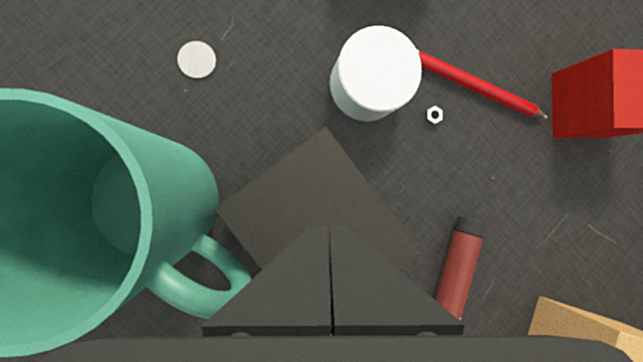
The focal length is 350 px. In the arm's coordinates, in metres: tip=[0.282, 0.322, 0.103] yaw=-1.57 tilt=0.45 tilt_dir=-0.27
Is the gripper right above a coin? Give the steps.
Coin: pixel (197, 59)
Going straight down, the gripper lands at: (317, 229)
Error right in the picture: about -0.066 m
Error up in the picture: about 0.097 m
Picture right, in the arm's axes = (cos(yaw), sin(yaw)) = (cos(-1.57), sin(-1.57)) = (0.001, -1.000)
Picture up, in the arm's axes = (-sin(yaw), cos(yaw)) = (1.000, 0.001)
Move = error right * picture right + error up * picture up = -0.066 * (0.001, -1.000) + 0.097 * (1.000, 0.001) = (0.097, 0.066) m
Target = tip + move = (0.282, 0.322) + (0.097, 0.066) = (0.379, 0.388) m
Distance to move = sqrt(0.097^2 + 0.066^2) = 0.117 m
Lined up (within 0.02 m)? 0.117 >= 0.02, so no
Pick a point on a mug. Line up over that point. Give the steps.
Mug: pixel (95, 221)
Going straight down, the gripper lands at: (317, 229)
Error right in the picture: about -0.123 m
Error up in the picture: about 0.000 m
Picture right, in the arm's axes = (cos(yaw), sin(yaw)) = (cos(-1.57), sin(-1.57)) = (0.001, -1.000)
Picture up, in the arm's axes = (-sin(yaw), cos(yaw)) = (1.000, 0.001)
Move = error right * picture right + error up * picture up = -0.123 * (0.001, -1.000) + 0.000 * (1.000, 0.001) = (0.000, 0.123) m
Target = tip + move = (0.282, 0.322) + (0.000, 0.123) = (0.282, 0.445) m
Distance to move = sqrt(0.000^2 + 0.123^2) = 0.123 m
Lined up before moving (within 0.02 m)? 0.123 >= 0.02, so no
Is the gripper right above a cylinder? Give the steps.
Cylinder: pixel (375, 73)
Going straight down, the gripper lands at: (317, 229)
Error right in the picture: about 0.036 m
Error up in the picture: about 0.082 m
Picture right, in the arm's axes = (cos(yaw), sin(yaw)) = (cos(-1.57), sin(-1.57)) = (0.001, -1.000)
Picture up, in the arm's axes = (-sin(yaw), cos(yaw)) = (1.000, 0.001)
Move = error right * picture right + error up * picture up = 0.036 * (0.001, -1.000) + 0.082 * (1.000, 0.001) = (0.082, -0.036) m
Target = tip + move = (0.282, 0.322) + (0.082, -0.036) = (0.364, 0.286) m
Distance to move = sqrt(0.082^2 + (-0.036)^2) = 0.090 m
Lined up (within 0.02 m)? 0.090 >= 0.02, so no
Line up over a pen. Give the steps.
Pen: pixel (479, 85)
Going straight down, the gripper lands at: (317, 229)
Error right in the picture: about 0.113 m
Error up in the picture: about 0.085 m
Picture right, in the arm's axes = (cos(yaw), sin(yaw)) = (cos(-1.57), sin(-1.57)) = (0.001, -1.000)
Picture up, in the arm's axes = (-sin(yaw), cos(yaw)) = (1.000, 0.001)
Move = error right * picture right + error up * picture up = 0.113 * (0.001, -1.000) + 0.085 * (1.000, 0.001) = (0.085, -0.113) m
Target = tip + move = (0.282, 0.322) + (0.085, -0.113) = (0.367, 0.209) m
Distance to move = sqrt(0.085^2 + (-0.113)^2) = 0.141 m
Lined up before moving (within 0.02 m)? 0.141 >= 0.02, so no
